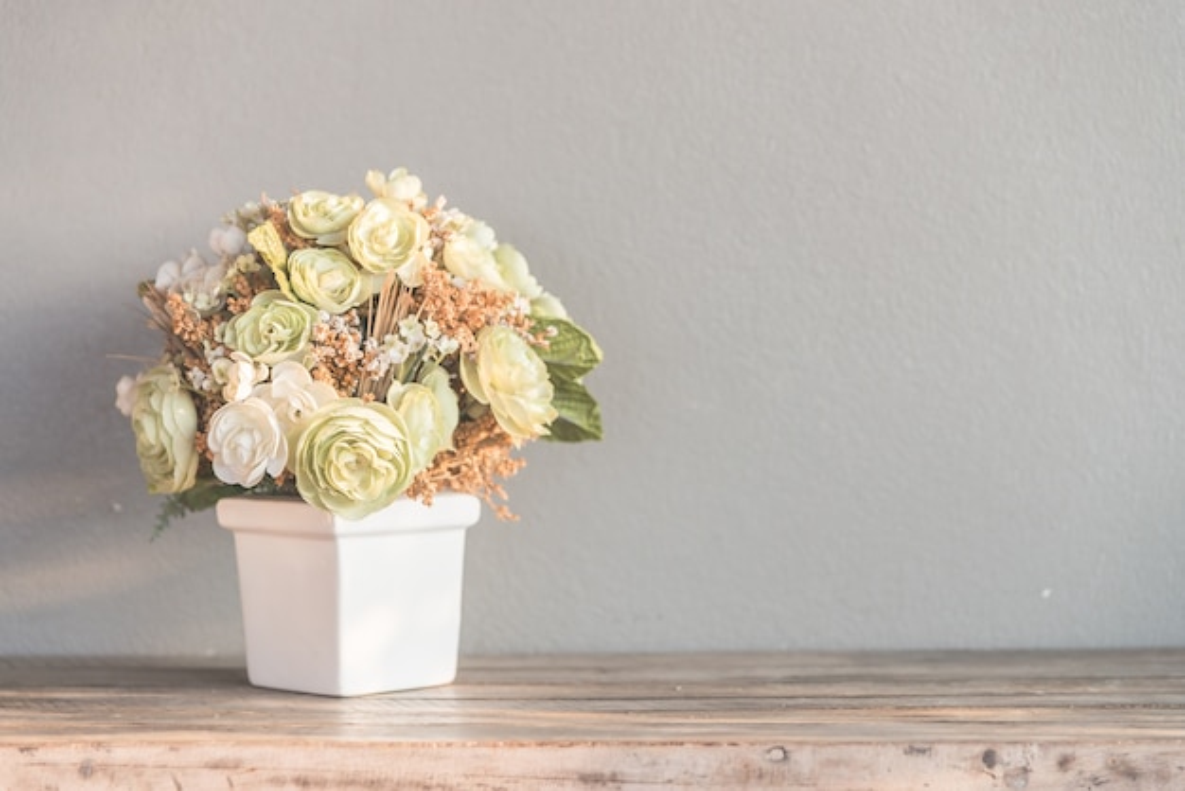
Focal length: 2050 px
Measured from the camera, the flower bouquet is 92.7 cm away.
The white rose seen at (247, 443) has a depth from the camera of 91.2 cm.
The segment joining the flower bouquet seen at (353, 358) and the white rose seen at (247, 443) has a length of 6.1 cm.
